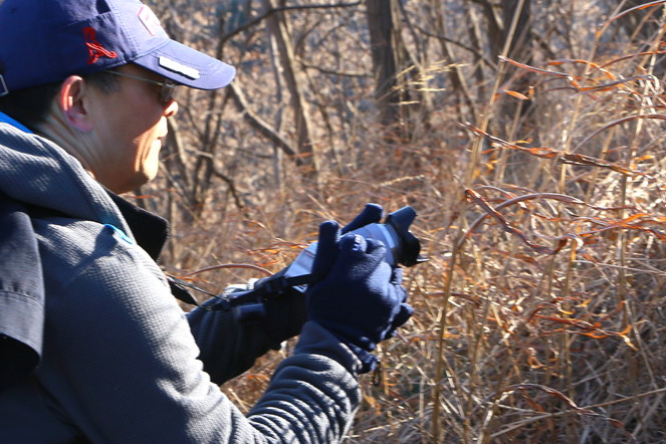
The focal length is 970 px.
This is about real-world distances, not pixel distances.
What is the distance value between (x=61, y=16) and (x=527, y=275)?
149 centimetres

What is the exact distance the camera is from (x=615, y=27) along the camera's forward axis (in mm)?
4417

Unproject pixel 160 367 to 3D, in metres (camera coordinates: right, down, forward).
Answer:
(-0.25, 0.21, 1.42)

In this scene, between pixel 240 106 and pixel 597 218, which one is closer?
pixel 597 218

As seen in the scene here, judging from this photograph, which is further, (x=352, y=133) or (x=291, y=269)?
(x=352, y=133)

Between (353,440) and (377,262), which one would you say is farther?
(353,440)

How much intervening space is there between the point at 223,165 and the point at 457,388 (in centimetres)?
1148

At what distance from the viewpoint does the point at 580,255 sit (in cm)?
243

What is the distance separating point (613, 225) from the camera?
1875 millimetres

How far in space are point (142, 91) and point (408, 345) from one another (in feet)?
5.10

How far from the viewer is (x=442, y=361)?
2092mm

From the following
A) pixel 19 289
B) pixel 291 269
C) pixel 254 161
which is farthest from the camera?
pixel 254 161

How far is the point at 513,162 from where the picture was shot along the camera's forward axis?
3.80 meters

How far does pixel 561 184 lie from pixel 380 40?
4796mm

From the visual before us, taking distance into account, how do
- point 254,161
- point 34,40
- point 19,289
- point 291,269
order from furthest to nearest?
point 254,161 → point 291,269 → point 34,40 → point 19,289

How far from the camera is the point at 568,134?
2.20 m

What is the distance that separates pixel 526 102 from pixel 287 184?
143 centimetres

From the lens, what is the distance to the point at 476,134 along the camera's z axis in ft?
6.55

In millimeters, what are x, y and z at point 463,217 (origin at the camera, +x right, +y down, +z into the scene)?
(273, -10, 2044)

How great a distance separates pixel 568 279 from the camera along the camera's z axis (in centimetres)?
220

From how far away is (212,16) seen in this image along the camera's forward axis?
55.2 feet

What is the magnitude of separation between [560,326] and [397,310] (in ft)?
2.64

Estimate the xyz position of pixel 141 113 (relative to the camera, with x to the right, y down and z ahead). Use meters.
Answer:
(-0.34, -0.20, 1.72)
